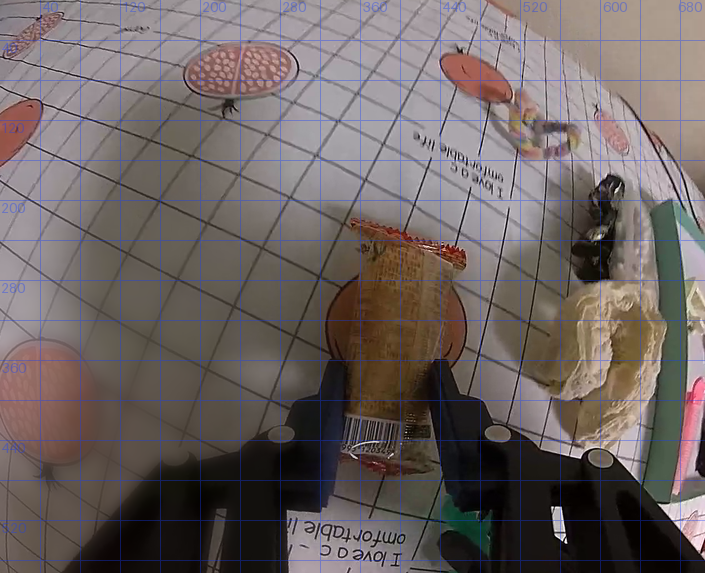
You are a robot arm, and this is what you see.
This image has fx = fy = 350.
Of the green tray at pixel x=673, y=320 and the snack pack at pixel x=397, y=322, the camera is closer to the snack pack.
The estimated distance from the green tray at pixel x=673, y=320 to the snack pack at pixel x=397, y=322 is 27.5 cm.
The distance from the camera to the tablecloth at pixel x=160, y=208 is 14.5 cm.
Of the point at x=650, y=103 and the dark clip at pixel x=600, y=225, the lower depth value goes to the dark clip at pixel x=600, y=225.
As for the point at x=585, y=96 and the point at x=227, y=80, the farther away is the point at x=585, y=96.
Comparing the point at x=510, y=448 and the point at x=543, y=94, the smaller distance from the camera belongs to the point at x=510, y=448.
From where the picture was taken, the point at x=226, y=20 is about 18.7 cm away.
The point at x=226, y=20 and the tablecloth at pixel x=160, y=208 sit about 16.3 cm from each other.
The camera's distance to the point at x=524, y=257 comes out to 18.9 cm.
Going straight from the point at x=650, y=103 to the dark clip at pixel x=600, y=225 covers 38.8 cm.
